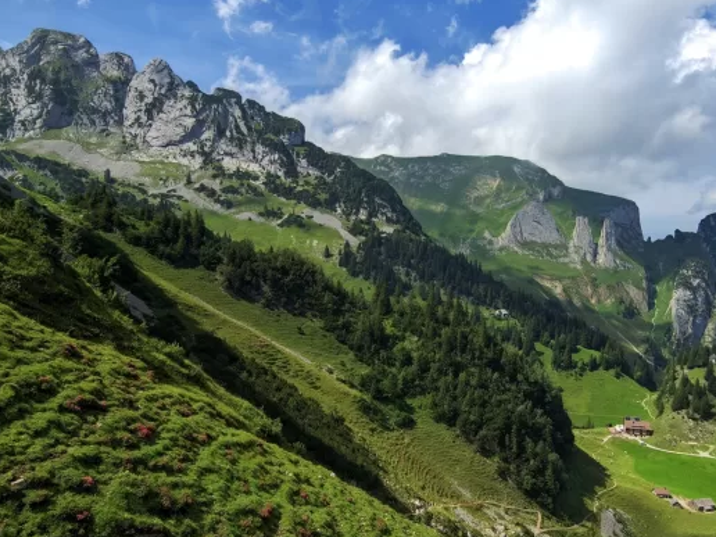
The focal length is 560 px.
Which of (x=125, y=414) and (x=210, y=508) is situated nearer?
(x=210, y=508)

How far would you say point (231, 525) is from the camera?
22947 mm

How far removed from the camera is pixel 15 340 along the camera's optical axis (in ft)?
98.4

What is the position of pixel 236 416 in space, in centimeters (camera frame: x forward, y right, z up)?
(4128, -874, -1130)

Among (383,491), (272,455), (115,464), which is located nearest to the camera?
(115,464)

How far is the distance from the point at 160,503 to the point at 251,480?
5.52 metres

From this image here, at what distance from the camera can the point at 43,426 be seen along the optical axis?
24094 mm

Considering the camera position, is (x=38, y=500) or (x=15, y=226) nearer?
(x=38, y=500)

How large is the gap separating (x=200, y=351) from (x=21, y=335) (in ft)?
137

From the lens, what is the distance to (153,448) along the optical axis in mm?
25944

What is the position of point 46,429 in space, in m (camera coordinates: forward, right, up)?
(24.09, -12.86, -6.96)

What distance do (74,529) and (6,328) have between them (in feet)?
49.8

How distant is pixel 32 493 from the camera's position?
20148 mm

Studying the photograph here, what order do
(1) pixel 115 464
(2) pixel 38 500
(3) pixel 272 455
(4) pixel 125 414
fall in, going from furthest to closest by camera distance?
(3) pixel 272 455
(4) pixel 125 414
(1) pixel 115 464
(2) pixel 38 500

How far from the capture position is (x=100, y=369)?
31.8 meters

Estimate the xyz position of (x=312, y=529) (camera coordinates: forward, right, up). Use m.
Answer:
(24.98, -1.99, -12.27)

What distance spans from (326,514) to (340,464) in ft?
104

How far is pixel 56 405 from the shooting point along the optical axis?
26.0 meters

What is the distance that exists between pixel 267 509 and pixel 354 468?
3647cm

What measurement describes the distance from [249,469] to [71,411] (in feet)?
28.0

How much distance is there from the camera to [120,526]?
2038cm

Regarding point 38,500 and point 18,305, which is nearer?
point 38,500

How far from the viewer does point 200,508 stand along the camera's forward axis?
918 inches
